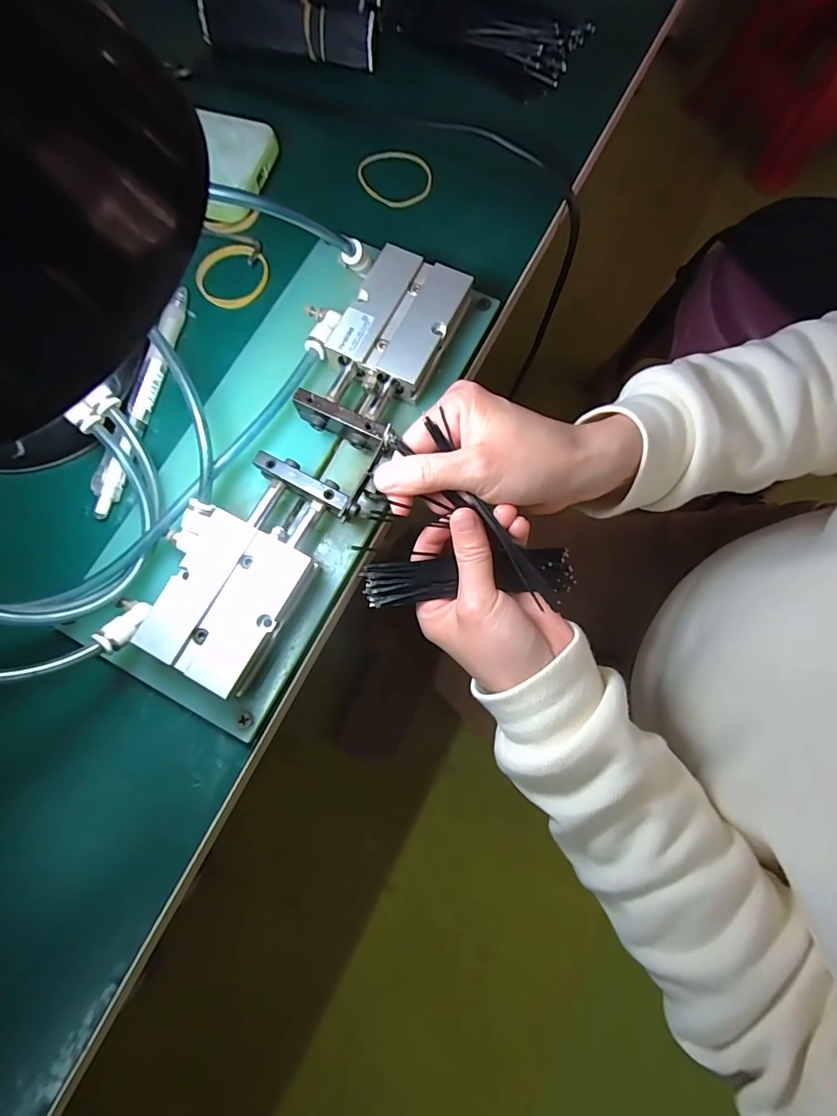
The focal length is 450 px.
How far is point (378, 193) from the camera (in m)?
0.299
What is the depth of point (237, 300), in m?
0.283
